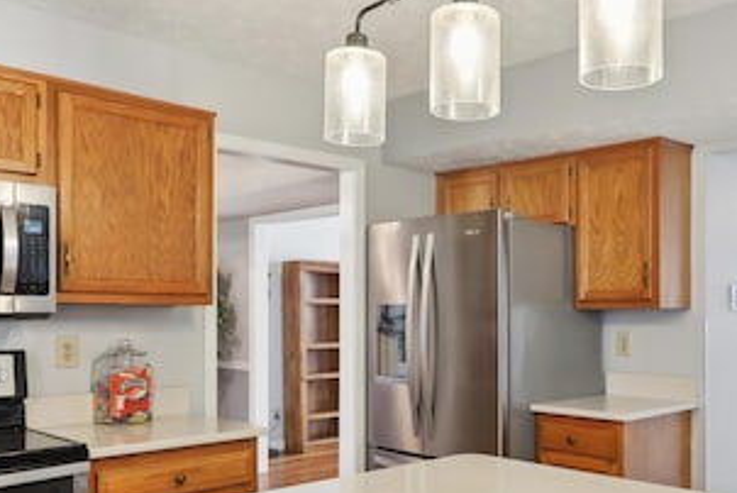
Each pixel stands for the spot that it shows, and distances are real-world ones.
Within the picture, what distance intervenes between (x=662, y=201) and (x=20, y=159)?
252 cm

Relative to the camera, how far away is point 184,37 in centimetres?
346

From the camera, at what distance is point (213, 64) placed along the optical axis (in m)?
3.68

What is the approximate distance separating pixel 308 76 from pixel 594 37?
9.02 ft

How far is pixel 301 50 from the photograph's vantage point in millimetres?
3557

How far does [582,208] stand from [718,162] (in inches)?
27.7

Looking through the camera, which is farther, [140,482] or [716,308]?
[716,308]

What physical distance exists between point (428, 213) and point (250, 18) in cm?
163

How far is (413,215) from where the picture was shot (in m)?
4.42

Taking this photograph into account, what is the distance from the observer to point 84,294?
114 inches

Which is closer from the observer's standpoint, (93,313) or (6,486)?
(6,486)

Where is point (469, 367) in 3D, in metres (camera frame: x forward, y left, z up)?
(3.45, -0.46, -0.54)

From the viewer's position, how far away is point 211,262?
3.26 m

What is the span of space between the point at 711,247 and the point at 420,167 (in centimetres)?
159

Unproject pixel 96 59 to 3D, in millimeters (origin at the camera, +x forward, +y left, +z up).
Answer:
(3352, 1035, 707)

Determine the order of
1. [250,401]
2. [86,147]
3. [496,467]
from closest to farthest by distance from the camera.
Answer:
[496,467], [86,147], [250,401]

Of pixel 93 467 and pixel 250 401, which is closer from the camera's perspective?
pixel 93 467

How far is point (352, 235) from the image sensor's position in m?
4.17

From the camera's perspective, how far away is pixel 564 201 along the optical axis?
3.79 meters

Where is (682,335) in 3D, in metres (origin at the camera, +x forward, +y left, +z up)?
(3.56, -1.50, -0.42)

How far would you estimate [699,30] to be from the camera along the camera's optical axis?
9.80ft

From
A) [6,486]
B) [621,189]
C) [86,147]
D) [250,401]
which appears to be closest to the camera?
[6,486]

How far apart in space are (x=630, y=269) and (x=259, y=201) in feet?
12.2
